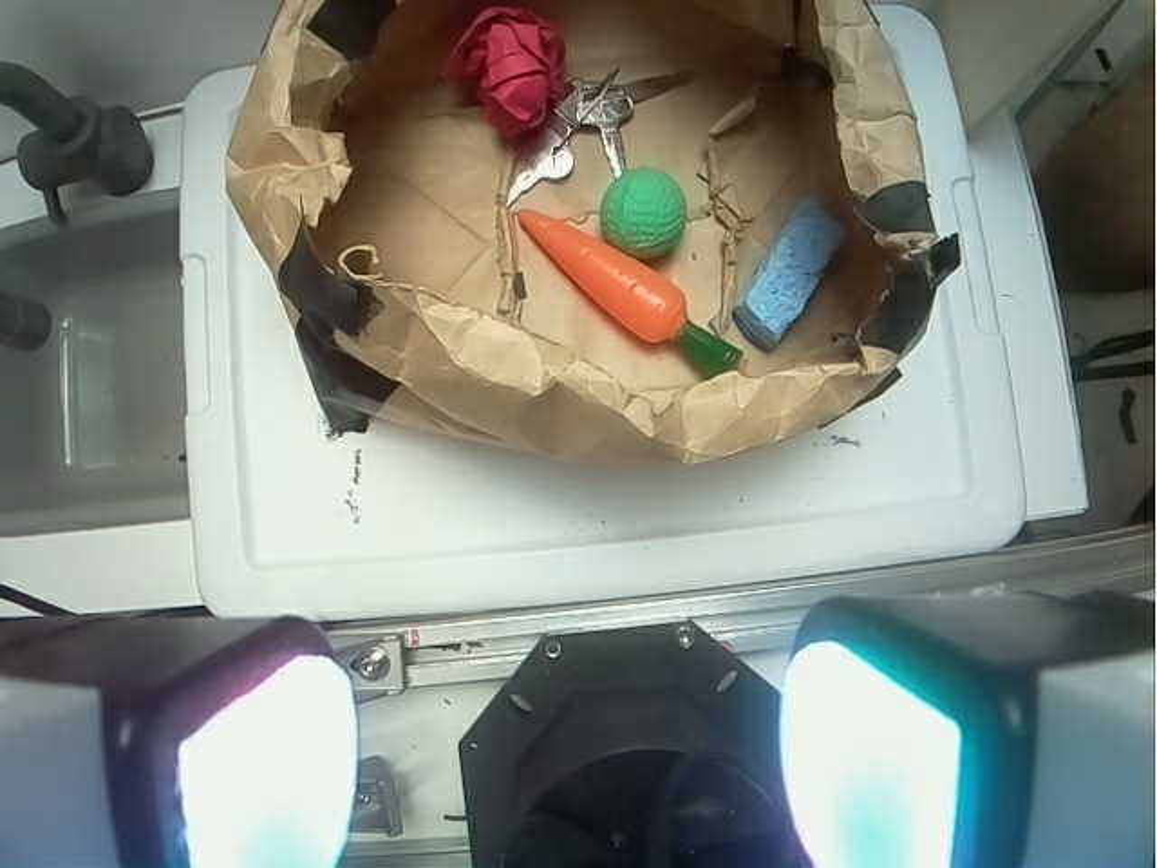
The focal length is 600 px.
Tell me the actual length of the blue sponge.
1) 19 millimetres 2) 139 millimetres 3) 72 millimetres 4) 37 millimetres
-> 3
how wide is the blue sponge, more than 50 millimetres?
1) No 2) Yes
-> 1
